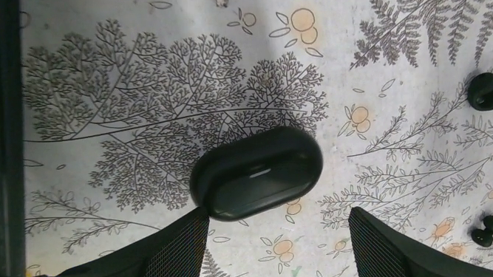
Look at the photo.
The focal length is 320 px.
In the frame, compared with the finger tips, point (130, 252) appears lower.
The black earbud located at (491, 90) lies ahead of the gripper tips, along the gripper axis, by 7.3 cm.
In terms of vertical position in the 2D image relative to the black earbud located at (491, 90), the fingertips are further down.
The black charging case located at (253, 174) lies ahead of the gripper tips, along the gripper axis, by 0.9 cm.
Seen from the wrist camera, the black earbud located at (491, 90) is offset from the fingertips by 12.3 cm right.
